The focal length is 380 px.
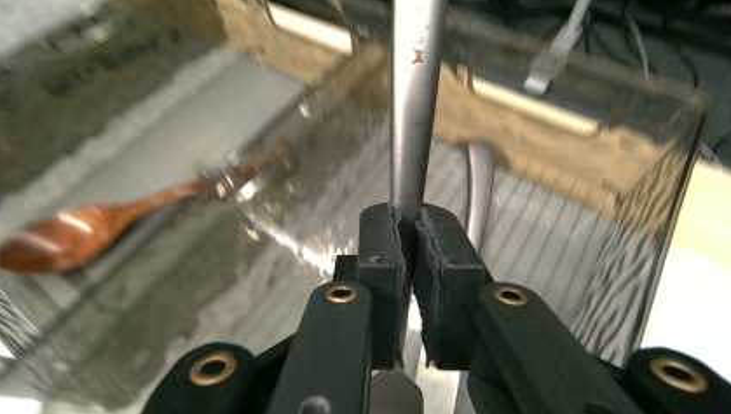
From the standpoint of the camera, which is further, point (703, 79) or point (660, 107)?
point (703, 79)

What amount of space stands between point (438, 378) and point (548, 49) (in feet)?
0.601

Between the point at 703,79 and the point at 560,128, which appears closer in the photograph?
the point at 560,128

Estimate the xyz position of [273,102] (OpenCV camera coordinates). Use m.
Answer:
(-0.072, -0.082, 0.295)

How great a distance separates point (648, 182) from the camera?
0.205m

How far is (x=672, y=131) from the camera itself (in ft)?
0.633

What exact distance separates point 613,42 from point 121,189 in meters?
1.589

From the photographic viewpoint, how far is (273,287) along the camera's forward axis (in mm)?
217

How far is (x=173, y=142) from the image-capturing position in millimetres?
283

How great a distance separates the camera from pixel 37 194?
260mm

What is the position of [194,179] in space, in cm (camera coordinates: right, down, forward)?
(-11.8, -1.9, 26.0)

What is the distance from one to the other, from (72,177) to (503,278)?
300mm

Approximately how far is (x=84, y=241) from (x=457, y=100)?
0.829ft

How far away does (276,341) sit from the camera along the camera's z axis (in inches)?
7.89

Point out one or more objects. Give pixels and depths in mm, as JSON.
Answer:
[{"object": "metal utensil", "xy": [416, 102], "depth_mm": 79}, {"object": "wooden spoon", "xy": [93, 227], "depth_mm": 229}]

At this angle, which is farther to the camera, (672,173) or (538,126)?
(538,126)

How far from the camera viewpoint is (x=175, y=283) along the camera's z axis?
17.2 cm

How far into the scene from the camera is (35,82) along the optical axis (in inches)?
9.64
